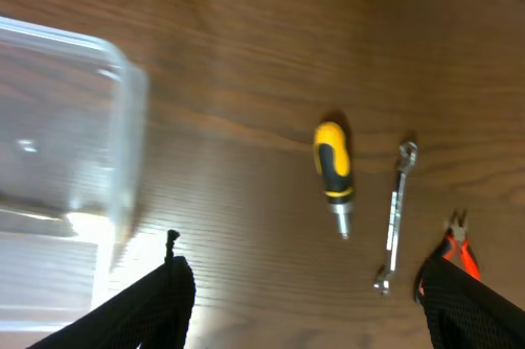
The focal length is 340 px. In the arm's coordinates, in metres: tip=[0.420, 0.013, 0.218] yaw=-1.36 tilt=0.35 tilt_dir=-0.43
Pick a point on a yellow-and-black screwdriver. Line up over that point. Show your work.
Yellow-and-black screwdriver: at (331, 152)
Going straight down, the gripper lands at: (254, 160)
Gap right in the image: about 0.065 m
Gap up in the image: about 0.011 m
Image right, in the arm's axes = (cos(yaw), sin(yaw)) = (cos(-1.36), sin(-1.36)) = (0.209, -0.978)
Image up, in the arm's axes = (-sin(yaw), cos(yaw)) = (0.978, 0.209)
Move = gap right * image right + gap up * image up = 0.065 * (0.209, -0.978) + 0.011 * (0.978, 0.209) = (0.024, -0.061) m
New position = tip + move = (0.420, 0.013) + (0.024, -0.061) = (0.444, -0.048) m
Distance to move = sqrt(0.024^2 + (-0.061)^2) = 0.066 m
Lined up already (within 0.02 m)? 0.066 >= 0.02, so no
